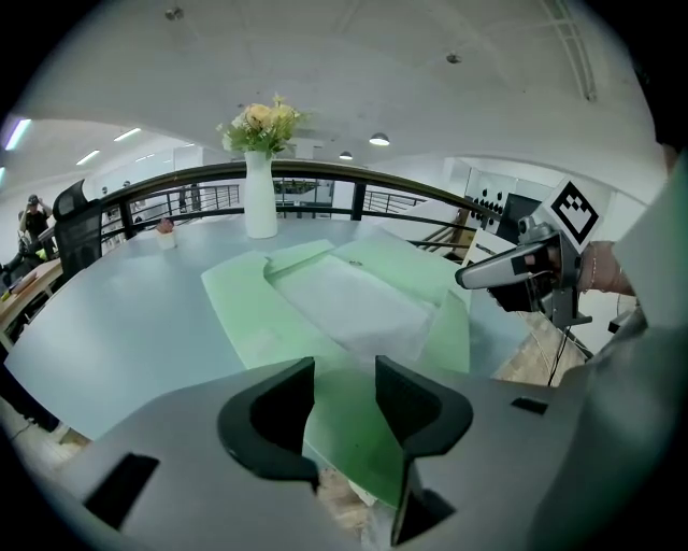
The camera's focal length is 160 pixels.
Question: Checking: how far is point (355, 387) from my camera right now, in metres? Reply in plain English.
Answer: The picture puts point (355, 387) at a depth of 0.105 metres.

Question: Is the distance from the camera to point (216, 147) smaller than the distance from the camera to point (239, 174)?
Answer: No.

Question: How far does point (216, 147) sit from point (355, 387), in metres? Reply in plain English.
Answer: The estimated distance from point (216, 147) to point (355, 387) is 5.625 metres.

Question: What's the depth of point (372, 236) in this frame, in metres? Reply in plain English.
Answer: Point (372, 236) is at a depth of 0.552 metres.

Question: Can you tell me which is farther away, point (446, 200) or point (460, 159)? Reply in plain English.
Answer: Given point (446, 200) and point (460, 159), the farther one from the lens is point (460, 159).

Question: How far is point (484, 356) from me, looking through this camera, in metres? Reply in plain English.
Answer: The depth of point (484, 356) is 0.167 metres.

